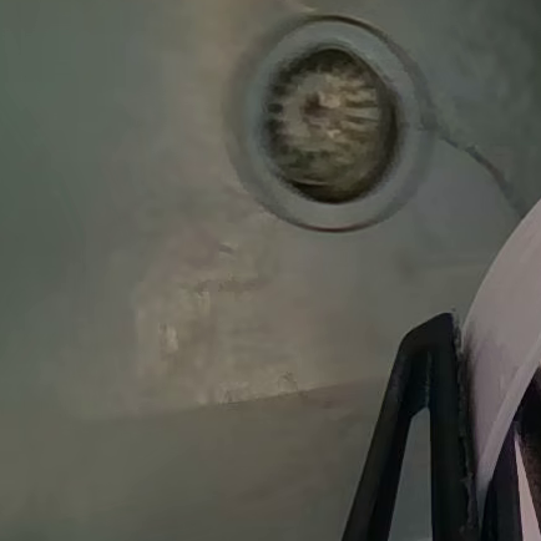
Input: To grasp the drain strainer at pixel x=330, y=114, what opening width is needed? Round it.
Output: Approximately 12 cm.
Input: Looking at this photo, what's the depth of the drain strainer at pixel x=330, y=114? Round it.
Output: Approximately 47 cm.
